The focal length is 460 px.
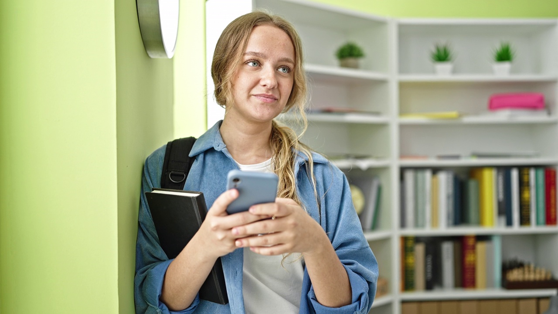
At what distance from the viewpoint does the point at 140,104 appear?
1068 millimetres

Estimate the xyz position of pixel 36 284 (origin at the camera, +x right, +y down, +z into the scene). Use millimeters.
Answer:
(-443, 233, 839)

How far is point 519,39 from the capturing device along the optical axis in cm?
305

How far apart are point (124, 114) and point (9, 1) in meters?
0.28

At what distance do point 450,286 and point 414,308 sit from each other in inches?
11.2

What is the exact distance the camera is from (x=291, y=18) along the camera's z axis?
2637mm

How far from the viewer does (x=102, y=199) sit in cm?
85

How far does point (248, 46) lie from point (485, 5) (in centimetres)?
259

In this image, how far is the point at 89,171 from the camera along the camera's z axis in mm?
849

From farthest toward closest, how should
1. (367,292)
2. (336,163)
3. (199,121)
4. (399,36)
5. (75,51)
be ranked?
(399,36) > (336,163) > (199,121) > (367,292) > (75,51)

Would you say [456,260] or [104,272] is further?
[456,260]

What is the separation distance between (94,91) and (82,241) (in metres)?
0.28

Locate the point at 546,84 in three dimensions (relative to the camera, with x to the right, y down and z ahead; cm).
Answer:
(167, -45, 286)

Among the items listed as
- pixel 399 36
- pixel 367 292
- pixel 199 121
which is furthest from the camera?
pixel 399 36

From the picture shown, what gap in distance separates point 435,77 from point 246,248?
2.04m

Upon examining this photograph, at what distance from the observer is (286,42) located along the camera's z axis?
1.08 meters

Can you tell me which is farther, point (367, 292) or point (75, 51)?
point (367, 292)

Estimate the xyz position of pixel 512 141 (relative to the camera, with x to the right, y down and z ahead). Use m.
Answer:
(1.57, -0.10, 3.08)

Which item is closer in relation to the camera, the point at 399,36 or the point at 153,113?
the point at 153,113

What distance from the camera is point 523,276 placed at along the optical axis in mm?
2752

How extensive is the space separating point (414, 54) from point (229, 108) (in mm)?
2227

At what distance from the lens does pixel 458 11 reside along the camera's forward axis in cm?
305

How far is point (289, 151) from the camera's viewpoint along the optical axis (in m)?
1.15
